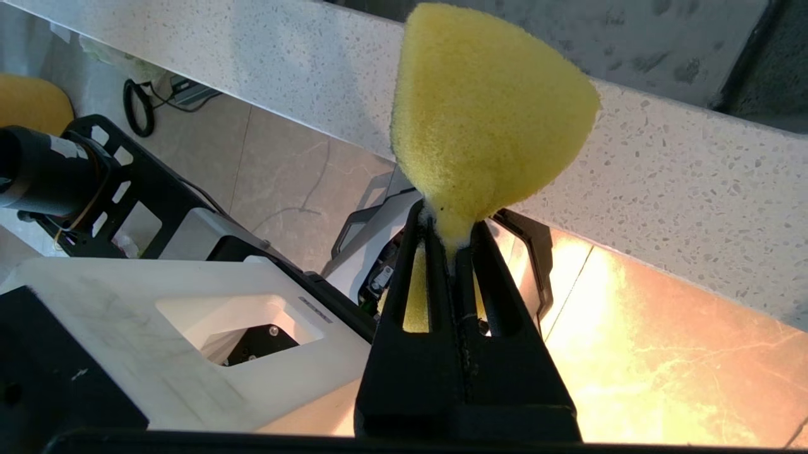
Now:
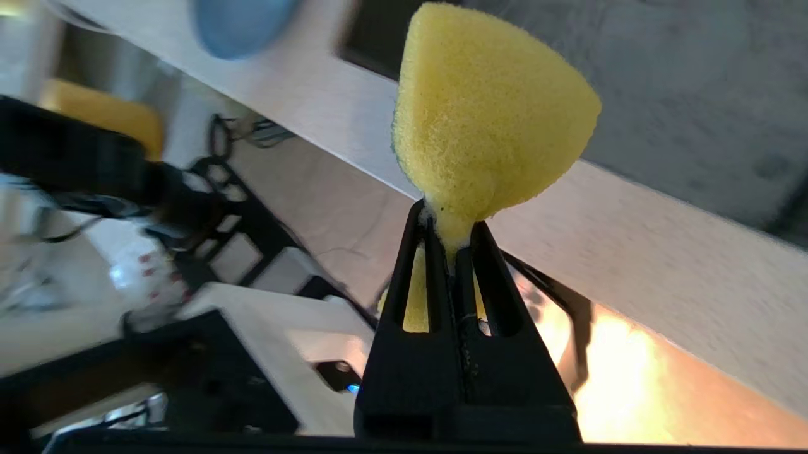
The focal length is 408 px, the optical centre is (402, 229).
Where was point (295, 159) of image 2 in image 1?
[226, 119]
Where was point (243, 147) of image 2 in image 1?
[167, 113]
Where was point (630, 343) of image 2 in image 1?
[589, 262]
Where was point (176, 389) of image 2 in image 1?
out of view
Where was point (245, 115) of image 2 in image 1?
[160, 77]
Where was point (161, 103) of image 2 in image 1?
[64, 74]
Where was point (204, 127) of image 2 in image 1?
[120, 96]
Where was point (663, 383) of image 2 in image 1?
[622, 295]
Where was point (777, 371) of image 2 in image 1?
[728, 262]
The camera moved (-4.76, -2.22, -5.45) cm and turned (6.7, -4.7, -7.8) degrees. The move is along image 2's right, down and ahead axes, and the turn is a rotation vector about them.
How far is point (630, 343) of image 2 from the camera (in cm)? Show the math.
Match in image 1: (589, 262)
Lens distortion: small
Without the rotation = (589, 262) rotated by (-6.7, 4.7, 7.8) degrees = (625, 342)
Shift in x = 625 - 630 = -5 px, too small to triangulate
Estimated depth ≈ 113.8 cm
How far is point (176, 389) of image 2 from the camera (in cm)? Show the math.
Match in image 1: out of view, so can't triangulate
Estimated depth ≈ 22.7 cm
